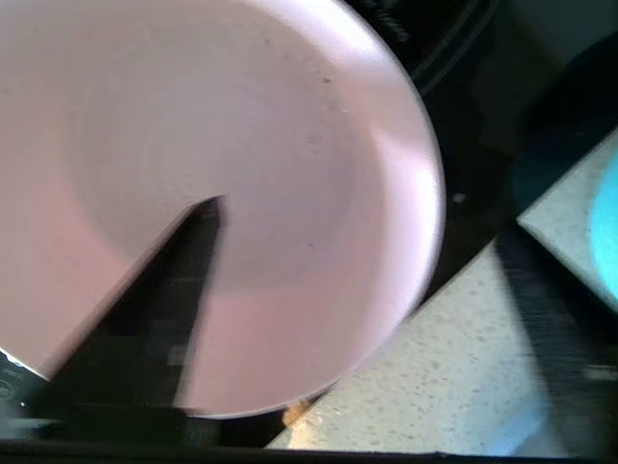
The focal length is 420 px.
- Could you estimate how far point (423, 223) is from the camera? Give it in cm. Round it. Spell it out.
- Eleven centimetres.
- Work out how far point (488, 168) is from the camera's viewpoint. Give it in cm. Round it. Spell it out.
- Fifteen centimetres.
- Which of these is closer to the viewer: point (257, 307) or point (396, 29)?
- Point (396, 29).
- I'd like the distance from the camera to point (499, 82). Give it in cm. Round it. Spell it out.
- Fourteen centimetres.
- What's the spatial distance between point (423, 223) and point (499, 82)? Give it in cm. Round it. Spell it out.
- Six centimetres.
